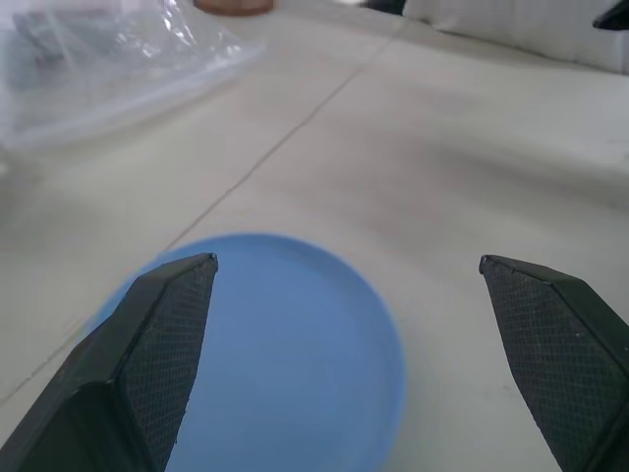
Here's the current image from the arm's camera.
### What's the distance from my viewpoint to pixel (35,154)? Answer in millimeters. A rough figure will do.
380 mm

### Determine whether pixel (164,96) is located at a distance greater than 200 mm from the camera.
yes

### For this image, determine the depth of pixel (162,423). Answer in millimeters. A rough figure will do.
69 mm

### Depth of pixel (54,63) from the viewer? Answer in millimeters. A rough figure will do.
432 mm

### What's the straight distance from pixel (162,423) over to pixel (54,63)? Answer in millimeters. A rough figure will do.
507 mm

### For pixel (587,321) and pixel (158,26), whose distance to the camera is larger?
pixel (158,26)

